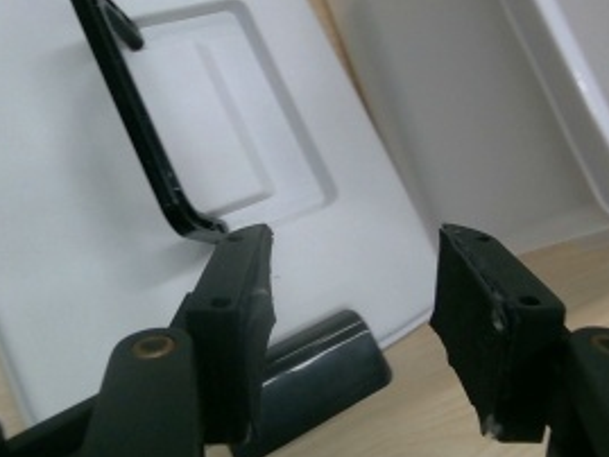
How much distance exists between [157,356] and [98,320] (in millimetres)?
122

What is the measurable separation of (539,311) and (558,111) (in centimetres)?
10.4

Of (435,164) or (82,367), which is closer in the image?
(82,367)

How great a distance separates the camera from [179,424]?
0.187 ft

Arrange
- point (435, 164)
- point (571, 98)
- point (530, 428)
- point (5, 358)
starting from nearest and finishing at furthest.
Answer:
point (530, 428), point (571, 98), point (5, 358), point (435, 164)

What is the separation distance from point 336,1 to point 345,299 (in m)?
0.164

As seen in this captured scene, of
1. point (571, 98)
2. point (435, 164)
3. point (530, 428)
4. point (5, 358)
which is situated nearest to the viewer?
point (530, 428)

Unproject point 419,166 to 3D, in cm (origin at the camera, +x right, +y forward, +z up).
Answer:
(5.5, 23.3, 3.0)

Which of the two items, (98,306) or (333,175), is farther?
(333,175)

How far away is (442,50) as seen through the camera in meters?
0.203

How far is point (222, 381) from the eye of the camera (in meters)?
0.077

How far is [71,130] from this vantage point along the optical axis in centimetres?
19.6

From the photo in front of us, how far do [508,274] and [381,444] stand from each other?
167 mm

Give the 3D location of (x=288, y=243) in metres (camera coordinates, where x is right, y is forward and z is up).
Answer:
(-0.007, 0.208, -0.006)

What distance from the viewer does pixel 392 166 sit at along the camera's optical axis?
23.4 centimetres

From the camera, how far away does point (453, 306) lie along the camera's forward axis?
0.093 metres

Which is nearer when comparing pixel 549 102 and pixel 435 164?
pixel 549 102

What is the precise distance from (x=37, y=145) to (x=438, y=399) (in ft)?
0.687

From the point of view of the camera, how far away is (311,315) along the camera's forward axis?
0.663ft

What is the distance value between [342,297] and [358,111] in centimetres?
9.1

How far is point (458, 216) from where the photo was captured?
0.217 m

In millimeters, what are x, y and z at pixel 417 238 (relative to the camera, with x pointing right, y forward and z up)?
(52, 228, -5)

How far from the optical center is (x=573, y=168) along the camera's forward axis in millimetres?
158
